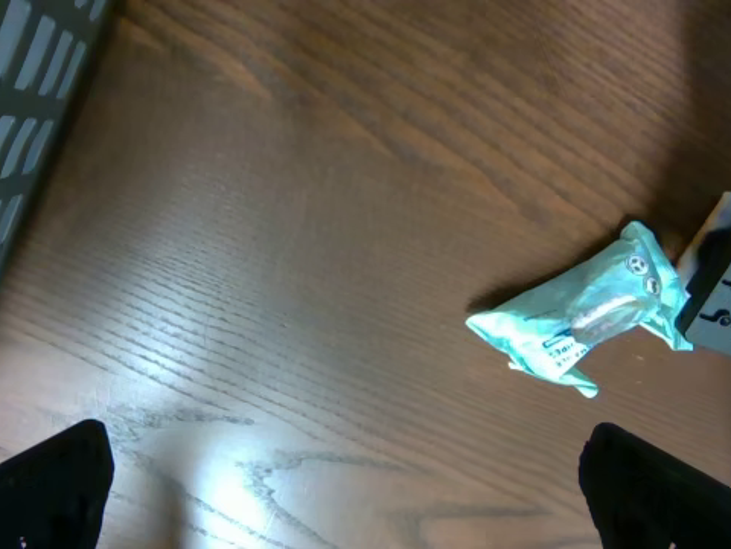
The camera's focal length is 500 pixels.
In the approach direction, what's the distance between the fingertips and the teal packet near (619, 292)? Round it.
~0.18 metres
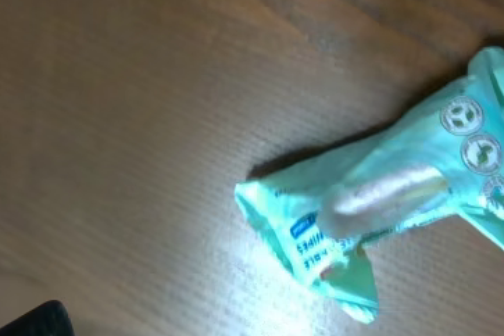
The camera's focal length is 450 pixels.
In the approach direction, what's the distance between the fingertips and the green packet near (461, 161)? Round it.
~0.07 metres
